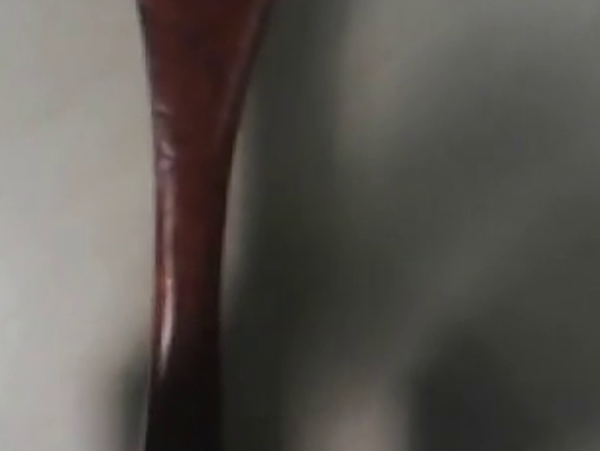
Prompt: Tell me how far into the scene the reddish-brown wooden spoon @ x=181, y=243 sits, measured from the camera.
Response: 10.8 centimetres

Prompt: From this vantage point, how far off is the spot at pixel x=577, y=410?
Response: 12.7 centimetres

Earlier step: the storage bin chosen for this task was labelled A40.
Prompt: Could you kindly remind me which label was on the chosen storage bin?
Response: It was labelled A40.

Prompt: What's the depth to the spot at pixel x=140, y=264?
Response: 12.2 centimetres

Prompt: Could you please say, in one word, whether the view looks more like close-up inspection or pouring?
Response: Inspection

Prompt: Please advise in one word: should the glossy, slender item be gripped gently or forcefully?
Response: Gently

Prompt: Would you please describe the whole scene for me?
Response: A glossy reddish-brown object with a narrow, handle-like shape runs vertically through the left part of the view, widening towards the top and darkening towards the bottom. Behind it is a pale grey surface with broad, blurry dark shadows. The picture is soft and dim, so little other detail can be made out.

Prompt: Please tell me the depth of the spot at pixel x=376, y=396 as seen from the camera.
Response: 12.7 centimetres

